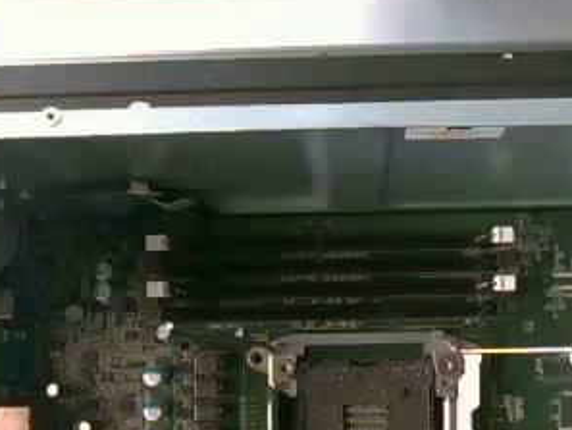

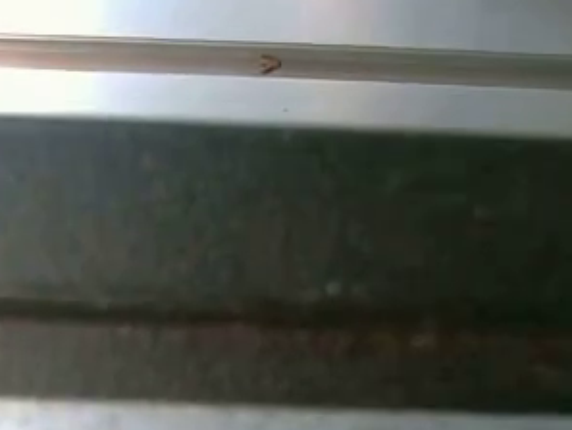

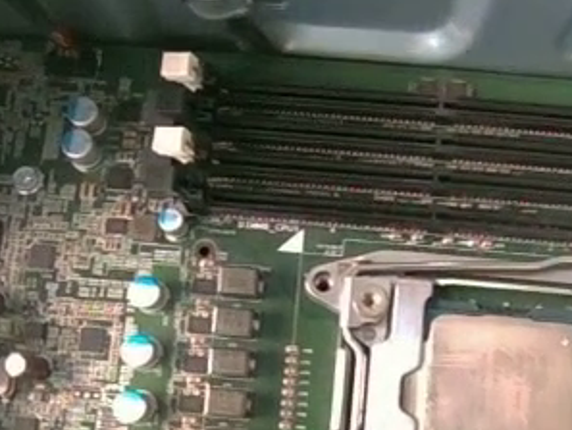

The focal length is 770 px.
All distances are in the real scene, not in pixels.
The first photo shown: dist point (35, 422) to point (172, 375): 5.9 cm.
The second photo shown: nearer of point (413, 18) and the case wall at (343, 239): The case wall at (343, 239).
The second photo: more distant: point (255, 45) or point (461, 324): Point (255, 45).
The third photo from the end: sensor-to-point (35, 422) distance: 31.8 cm.
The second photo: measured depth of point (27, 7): 22.6 cm.
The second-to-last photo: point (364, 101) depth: 21.7 cm.
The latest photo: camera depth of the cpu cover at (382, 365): 18.7 cm.
